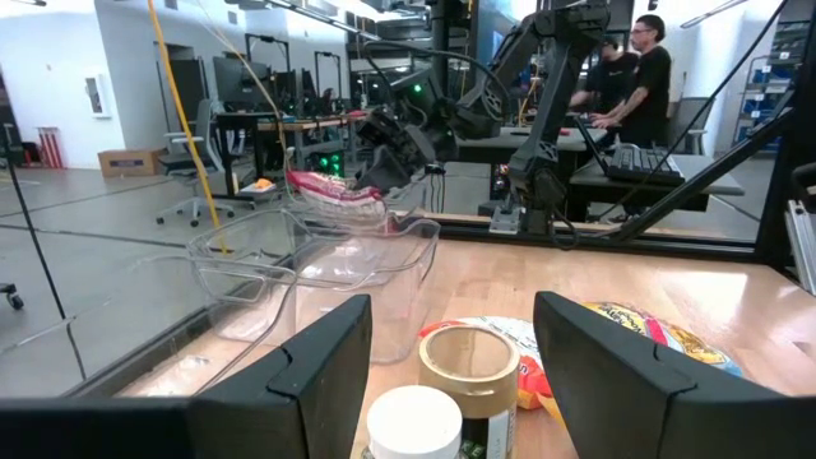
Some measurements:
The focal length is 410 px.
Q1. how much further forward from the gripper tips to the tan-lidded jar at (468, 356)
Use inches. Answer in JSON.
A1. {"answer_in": 4.5}

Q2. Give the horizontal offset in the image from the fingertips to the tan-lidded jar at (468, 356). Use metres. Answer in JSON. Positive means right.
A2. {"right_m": 0.024}

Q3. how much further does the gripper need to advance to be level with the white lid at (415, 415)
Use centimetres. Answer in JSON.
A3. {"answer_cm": 5.5}

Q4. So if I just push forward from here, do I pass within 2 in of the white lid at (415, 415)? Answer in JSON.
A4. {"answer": false}

